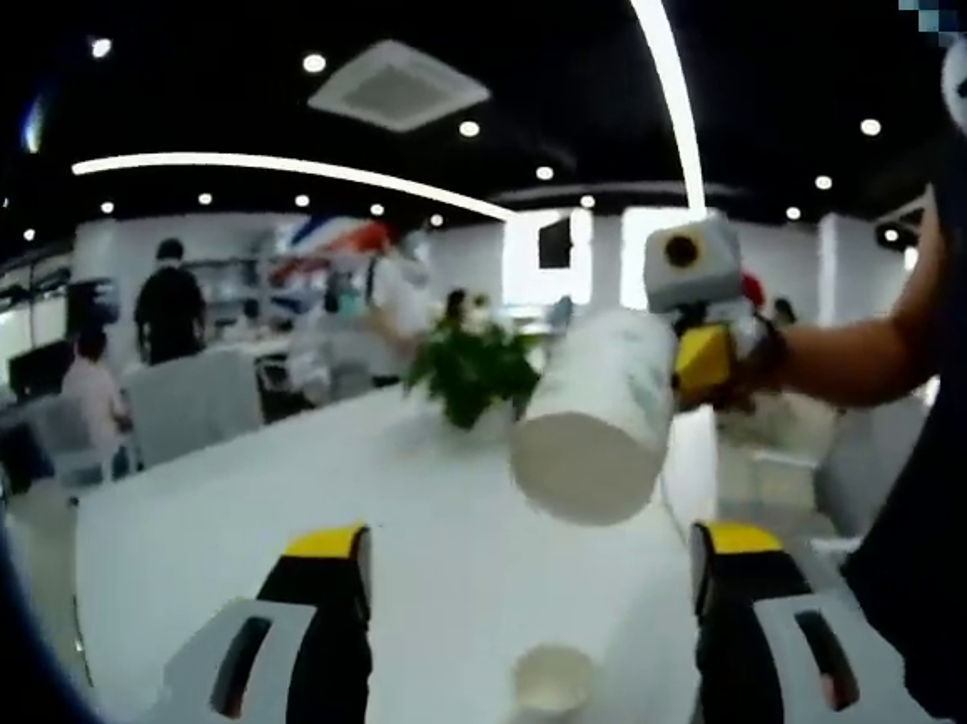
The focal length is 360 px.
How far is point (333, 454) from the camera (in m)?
0.78
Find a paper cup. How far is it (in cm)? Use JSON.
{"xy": [592, 432], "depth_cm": 10.8}
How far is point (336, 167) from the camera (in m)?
2.93
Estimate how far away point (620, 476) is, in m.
0.11
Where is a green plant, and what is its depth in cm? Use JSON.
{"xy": [470, 367], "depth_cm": 76.5}
